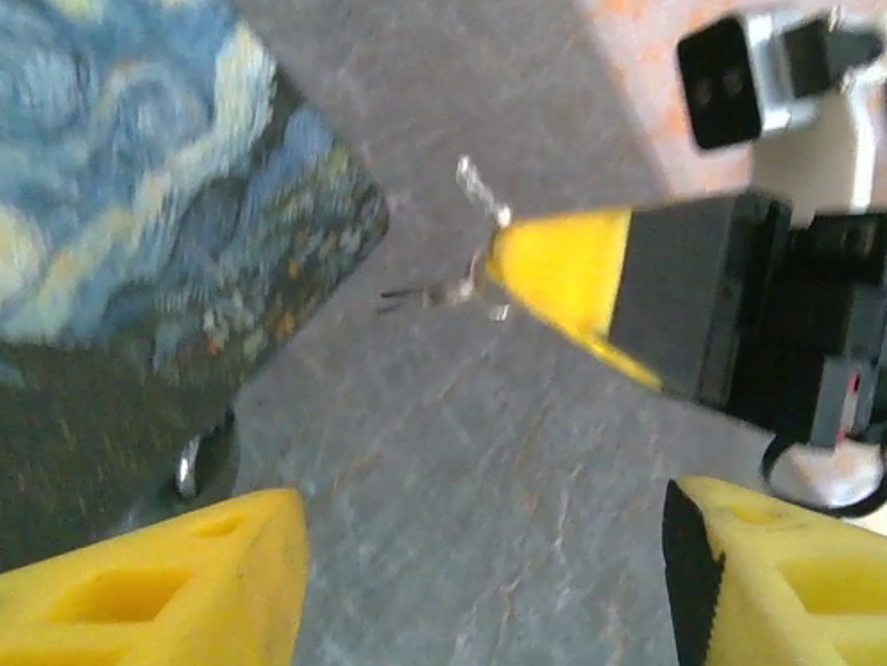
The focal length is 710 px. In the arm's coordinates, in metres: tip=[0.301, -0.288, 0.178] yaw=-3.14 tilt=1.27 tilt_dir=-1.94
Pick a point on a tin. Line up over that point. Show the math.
Tin: pixel (99, 219)
Where the gripper would land: (25, 643)
Gap right in the picture ≈ -0.040 m, ignoring height (the point only appears right of the landing spot because of the viewpoint)
Gap up in the picture ≈ 0.075 m
Picture right, in the arm's axes = (cos(yaw), sin(yaw)) = (cos(-3.14), sin(-3.14)) = (-1.000, -0.002)
Picture up, in the arm's axes = (-sin(yaw), cos(yaw)) = (0.002, -1.000)
Move = gap right × picture right + gap up × picture up = -0.040 × (-1.000, -0.002) + 0.075 × (0.002, -1.000) = (0.040, -0.075) m
Goal = tip + move = (0.301, -0.288) + (0.040, -0.075) = (0.341, -0.363) m
Distance to move = √(0.040² + (-0.075)²) = 0.085 m
Lined up before moving (within 0.02 m)? 0.085 ≥ 0.02, so no
